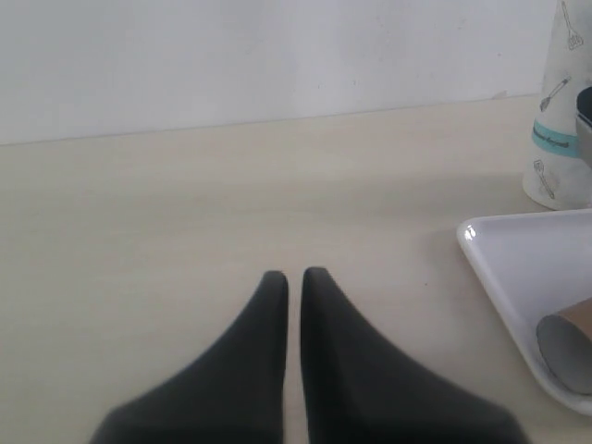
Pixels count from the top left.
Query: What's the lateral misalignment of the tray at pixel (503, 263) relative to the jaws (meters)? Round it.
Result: right by 0.17
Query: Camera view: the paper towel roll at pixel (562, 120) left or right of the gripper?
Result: right
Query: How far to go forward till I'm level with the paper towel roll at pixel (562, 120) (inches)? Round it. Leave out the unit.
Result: 12
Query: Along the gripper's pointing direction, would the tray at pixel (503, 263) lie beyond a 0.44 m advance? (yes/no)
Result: no
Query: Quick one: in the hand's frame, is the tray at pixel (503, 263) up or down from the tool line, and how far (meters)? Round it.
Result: down by 0.10
